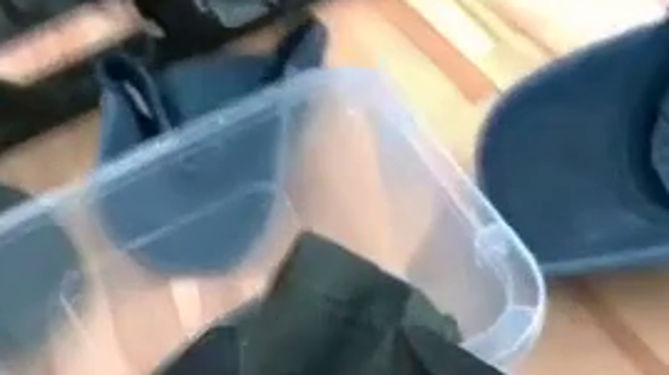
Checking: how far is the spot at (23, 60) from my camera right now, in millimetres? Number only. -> 780
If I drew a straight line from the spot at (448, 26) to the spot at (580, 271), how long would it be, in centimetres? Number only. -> 29
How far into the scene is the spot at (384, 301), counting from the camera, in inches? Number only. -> 15
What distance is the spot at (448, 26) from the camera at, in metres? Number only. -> 0.66
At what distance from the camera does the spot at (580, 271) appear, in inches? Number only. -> 17
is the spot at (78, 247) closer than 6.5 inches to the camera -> Nope
